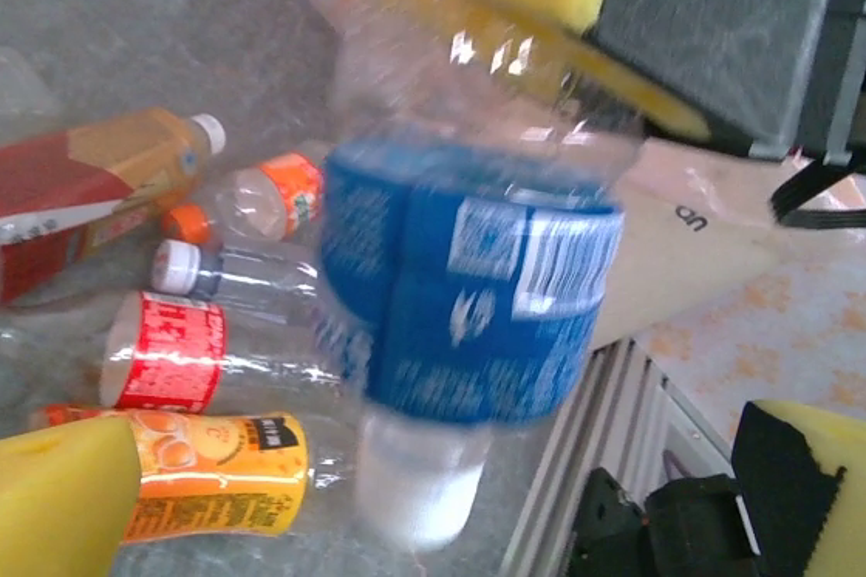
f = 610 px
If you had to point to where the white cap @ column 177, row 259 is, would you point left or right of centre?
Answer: left
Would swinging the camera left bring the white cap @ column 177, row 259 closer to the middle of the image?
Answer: yes
